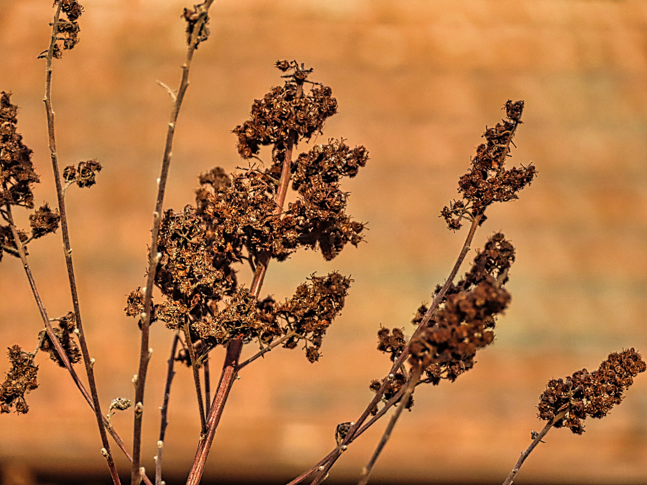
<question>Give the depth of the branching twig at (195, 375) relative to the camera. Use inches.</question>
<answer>14.7in</answer>
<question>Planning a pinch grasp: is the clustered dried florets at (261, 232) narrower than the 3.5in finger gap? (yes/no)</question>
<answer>yes</answer>
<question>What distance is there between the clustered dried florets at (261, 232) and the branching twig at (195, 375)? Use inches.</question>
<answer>2.2in</answer>
